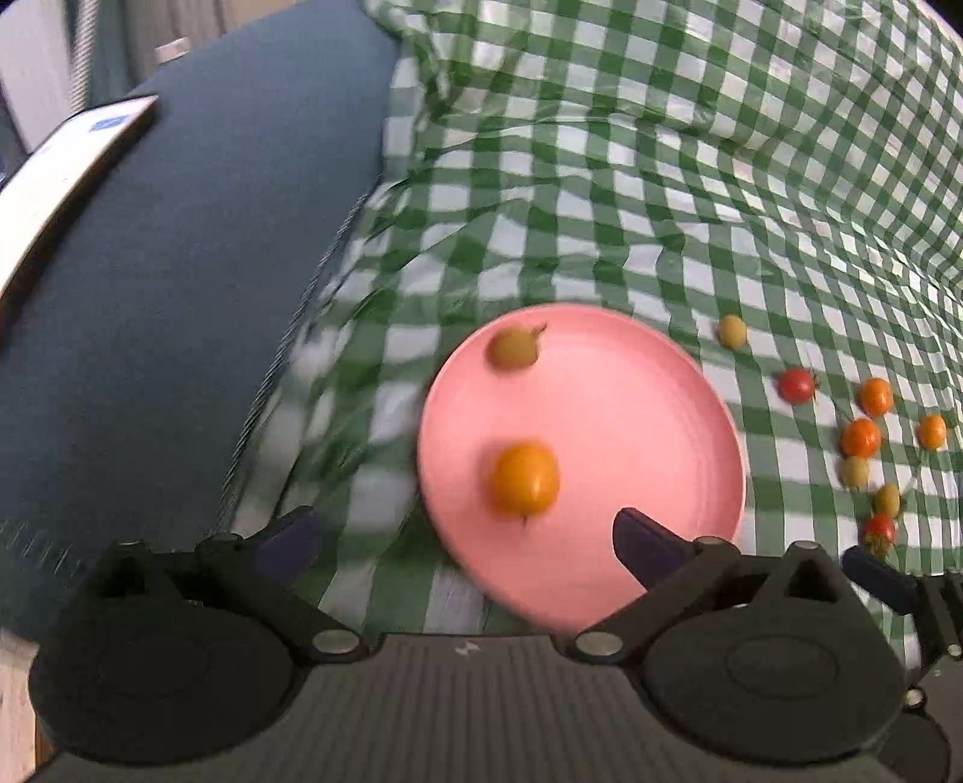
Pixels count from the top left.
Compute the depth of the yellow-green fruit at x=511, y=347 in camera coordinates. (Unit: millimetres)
Maybe 270 millimetres.
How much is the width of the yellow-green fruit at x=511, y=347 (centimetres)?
Something like 3.2 centimetres.
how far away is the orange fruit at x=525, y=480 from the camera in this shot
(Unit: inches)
That's 8.8 inches.
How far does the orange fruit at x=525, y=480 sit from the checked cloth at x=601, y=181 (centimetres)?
It comes to 33.6 centimetres.
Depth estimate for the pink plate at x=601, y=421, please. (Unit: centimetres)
The depth is 27.5 centimetres.
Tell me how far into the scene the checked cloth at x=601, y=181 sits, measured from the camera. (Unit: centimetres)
40.2 centimetres from the camera.
